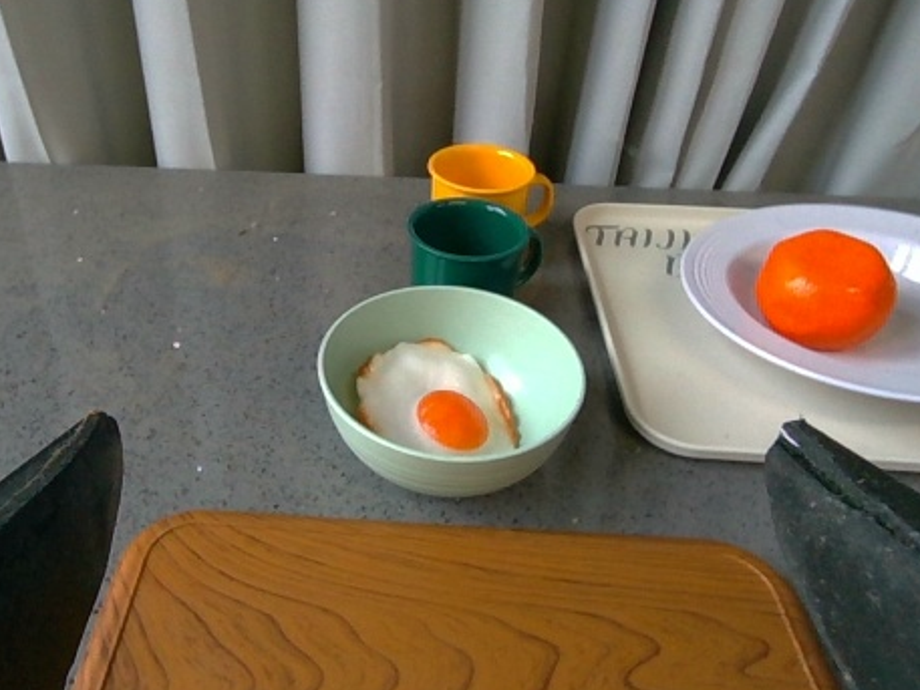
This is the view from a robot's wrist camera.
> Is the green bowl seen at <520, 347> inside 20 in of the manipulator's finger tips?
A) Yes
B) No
A
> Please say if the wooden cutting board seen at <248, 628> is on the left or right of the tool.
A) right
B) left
B
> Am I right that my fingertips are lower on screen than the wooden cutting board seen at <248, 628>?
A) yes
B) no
B
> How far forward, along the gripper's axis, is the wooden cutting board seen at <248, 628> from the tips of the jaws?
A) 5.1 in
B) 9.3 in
A
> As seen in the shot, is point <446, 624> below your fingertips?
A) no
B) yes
B
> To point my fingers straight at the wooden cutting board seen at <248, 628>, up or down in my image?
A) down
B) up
A
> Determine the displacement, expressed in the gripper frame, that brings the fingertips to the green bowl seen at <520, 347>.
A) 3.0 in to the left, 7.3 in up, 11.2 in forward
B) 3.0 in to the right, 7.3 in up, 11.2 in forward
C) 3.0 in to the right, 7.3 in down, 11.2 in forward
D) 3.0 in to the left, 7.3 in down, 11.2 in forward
C
